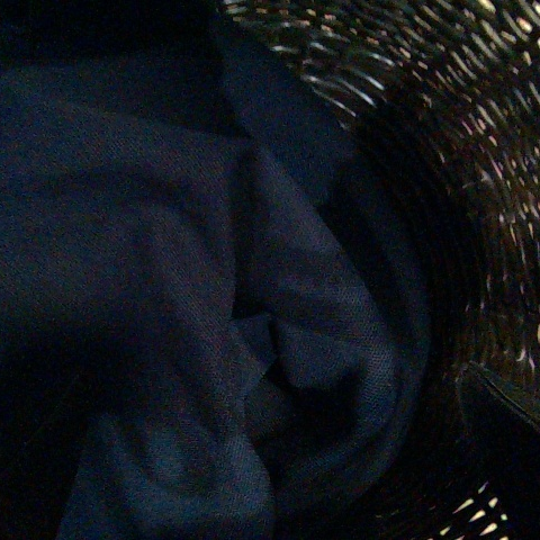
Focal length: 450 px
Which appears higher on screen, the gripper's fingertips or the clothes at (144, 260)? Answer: In the picture, the clothes at (144, 260) appears higher than the gripper's fingertips.
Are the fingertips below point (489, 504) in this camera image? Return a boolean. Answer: False.
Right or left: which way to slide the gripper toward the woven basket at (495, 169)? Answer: Relative to the end effector, the woven basket at (495, 169) falls on the right.
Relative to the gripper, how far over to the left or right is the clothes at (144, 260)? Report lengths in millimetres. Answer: With respect to the gripper tips, the lateral displacement of the clothes at (144, 260) is 29 millimetres to the left.
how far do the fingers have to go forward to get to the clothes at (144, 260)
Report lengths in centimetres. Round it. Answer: The forward distance from the fingertips along the gripper's axis to the clothes at (144, 260) is 3 centimetres.
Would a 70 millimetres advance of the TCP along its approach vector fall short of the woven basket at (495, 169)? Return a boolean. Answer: True
